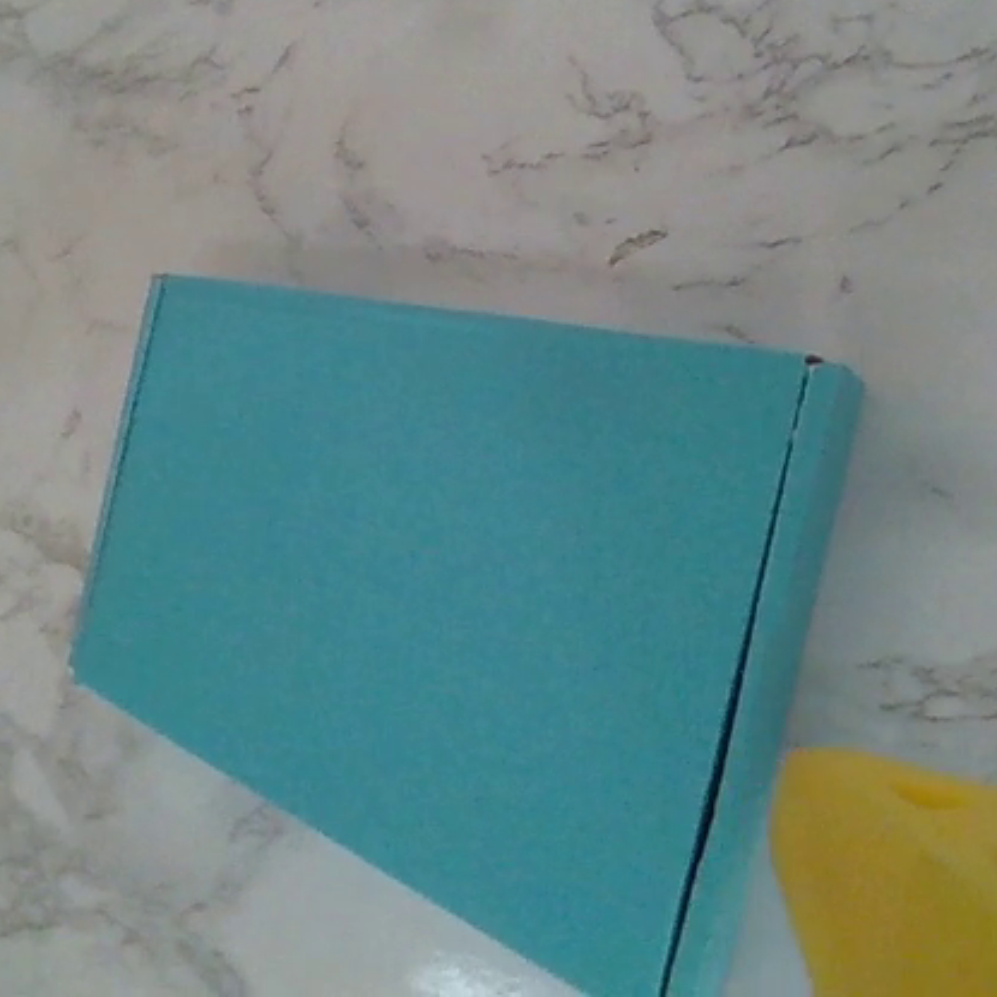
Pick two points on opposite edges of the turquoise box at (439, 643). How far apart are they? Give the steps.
Real size ≈ 12.8 cm
Endpoints: (390, 873), (510, 319)
Size in the image = √((510 − 390)² + (873 − 319)²) = 567 px
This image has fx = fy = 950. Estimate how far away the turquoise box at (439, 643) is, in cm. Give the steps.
Distance from the camera = focal length × real size ÷ size in the image = 950 × 12.8 ÷ 567 = 21.4 cm
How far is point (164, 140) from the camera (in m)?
0.35
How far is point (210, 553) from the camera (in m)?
0.26
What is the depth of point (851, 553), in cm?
19.1
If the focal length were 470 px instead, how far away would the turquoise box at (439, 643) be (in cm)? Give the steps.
Distance from the camera = focal length × real size ÷ size in the image = 470 × 12.8 ÷ 567 = 10.6 cm
